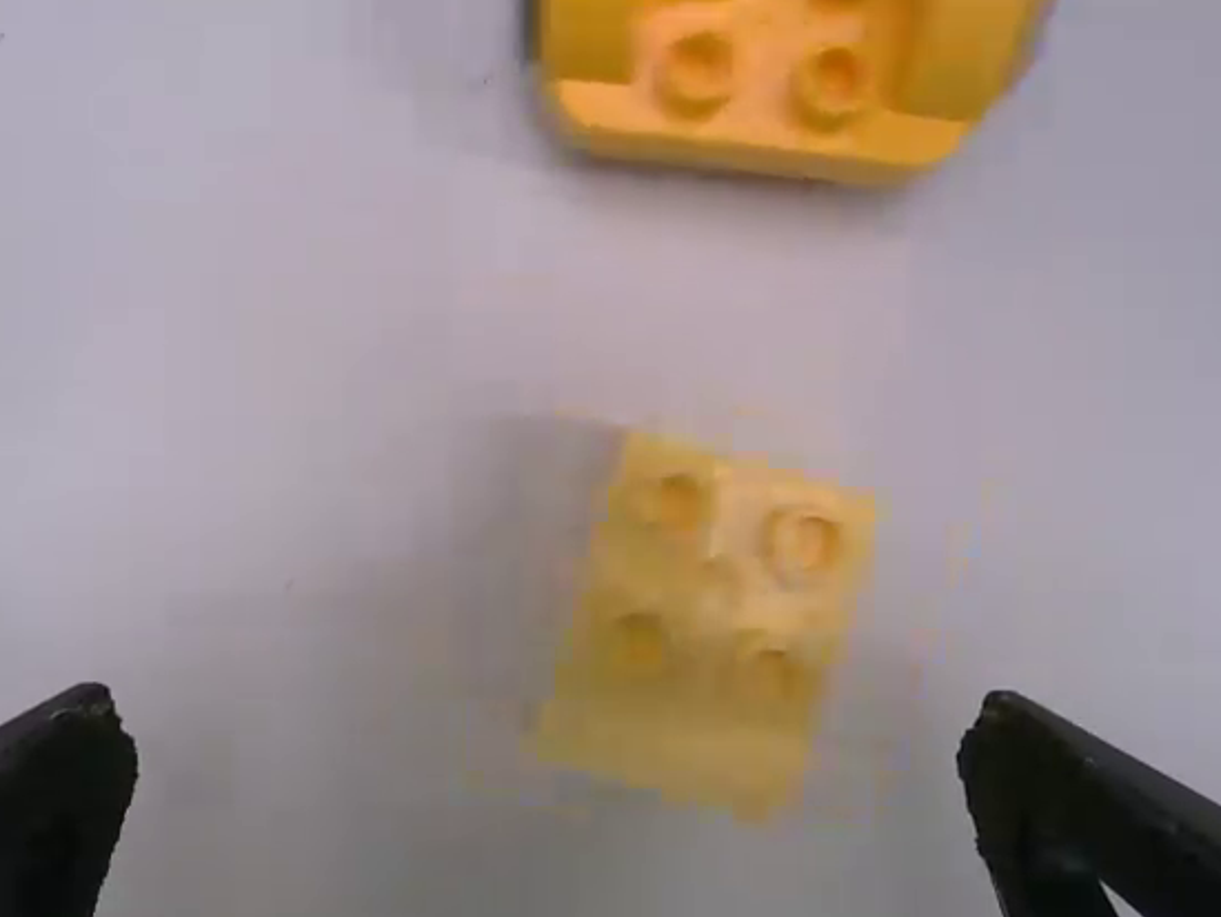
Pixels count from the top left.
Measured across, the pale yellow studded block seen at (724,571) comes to 3.1 cm.
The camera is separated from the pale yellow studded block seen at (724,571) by 10.4 cm.
